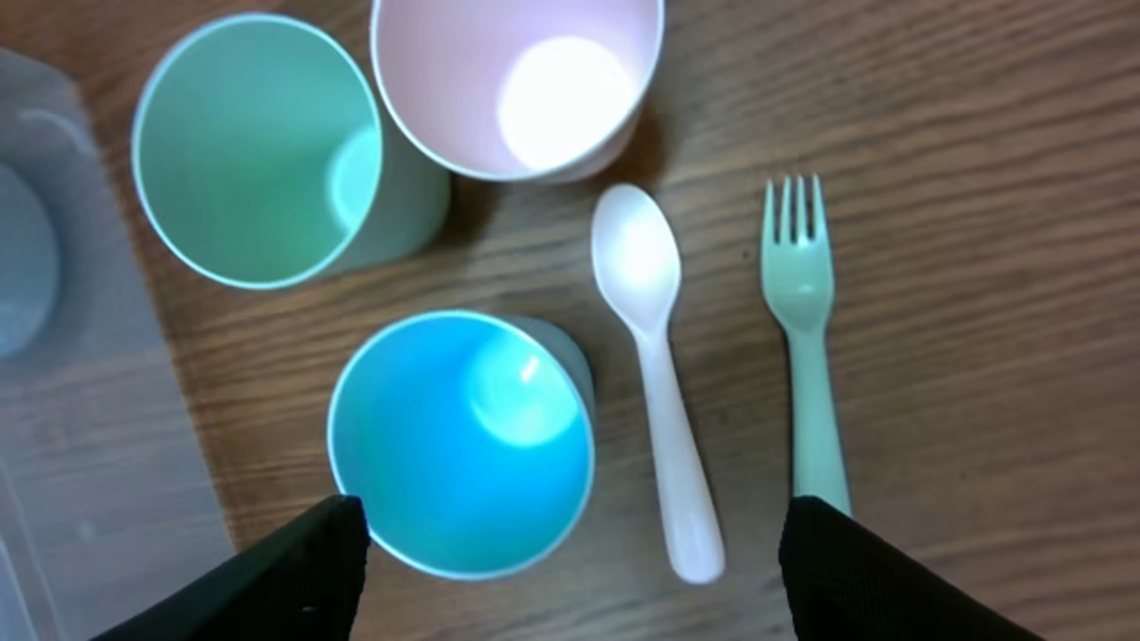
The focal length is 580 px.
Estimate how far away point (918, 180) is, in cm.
20.8
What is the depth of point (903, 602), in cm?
6.1
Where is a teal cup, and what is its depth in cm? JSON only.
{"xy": [294, 194], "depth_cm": 22.5}
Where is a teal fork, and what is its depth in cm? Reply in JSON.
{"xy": [797, 276], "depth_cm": 21.3}
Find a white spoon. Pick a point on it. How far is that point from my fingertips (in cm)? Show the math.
Where the fingertips would meet: at (563, 530), depth ≈ 9.5 cm
White spoon: at (635, 246), depth ≈ 21.8 cm
Forward = object depth - fingertip depth = 21.8 - 9.5 = 12.3 cm
Right of the fingertips ≈ 2.7 cm
Down from the fingertips ≈ -6.2 cm
Straight-line distance = √(forward² + right² + down²) = √(12.3² + 2.7² + (-6.2)²) = 14.0 cm
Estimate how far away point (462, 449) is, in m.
0.22
